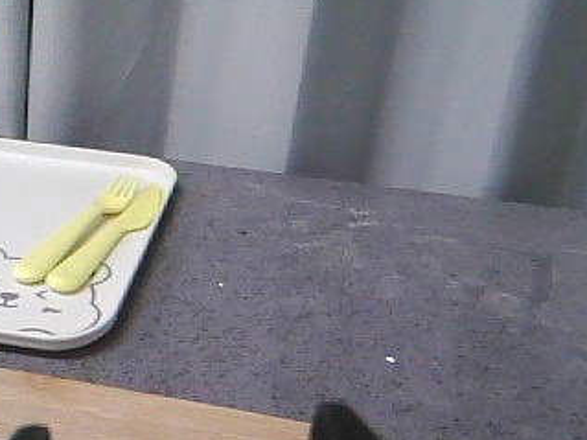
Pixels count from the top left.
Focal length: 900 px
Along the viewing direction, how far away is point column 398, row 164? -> Approximately 79 cm
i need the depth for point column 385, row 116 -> Approximately 78 cm
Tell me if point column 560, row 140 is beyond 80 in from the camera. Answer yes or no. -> No
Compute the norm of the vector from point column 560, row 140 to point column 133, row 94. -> Approximately 36 cm
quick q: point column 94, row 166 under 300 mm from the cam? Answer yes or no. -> No
